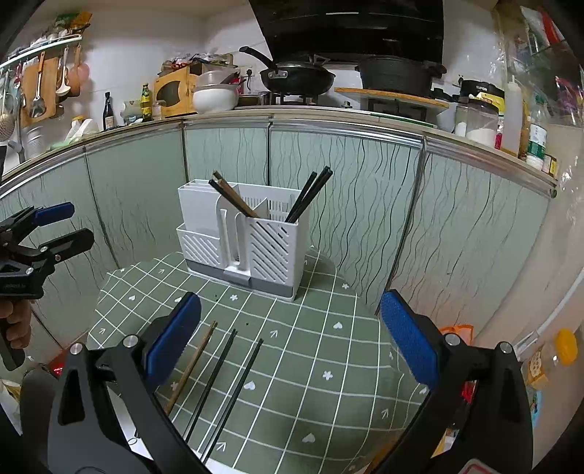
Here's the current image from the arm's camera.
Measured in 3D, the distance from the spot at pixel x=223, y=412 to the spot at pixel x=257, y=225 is 10.8 in.
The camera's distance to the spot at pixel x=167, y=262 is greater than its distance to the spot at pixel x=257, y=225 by 5.4 in.
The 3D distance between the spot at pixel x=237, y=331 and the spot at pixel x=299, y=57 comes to 38.9 in.
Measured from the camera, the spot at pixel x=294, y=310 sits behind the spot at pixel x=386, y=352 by 3.6 in.
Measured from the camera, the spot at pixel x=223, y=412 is 8.3 in away.
